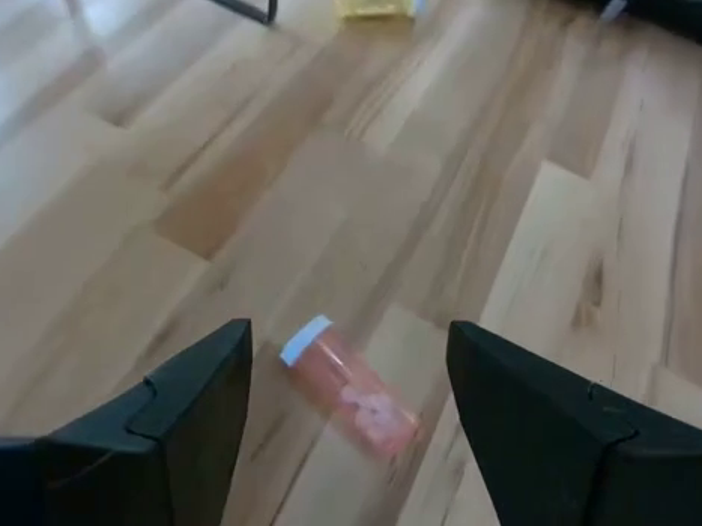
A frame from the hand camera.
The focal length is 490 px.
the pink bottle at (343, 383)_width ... 0.027 m
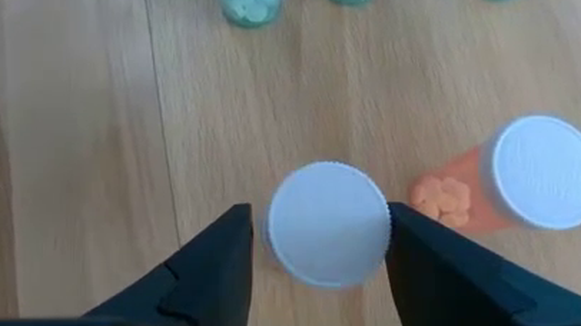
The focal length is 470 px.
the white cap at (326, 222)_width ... 0.026 m
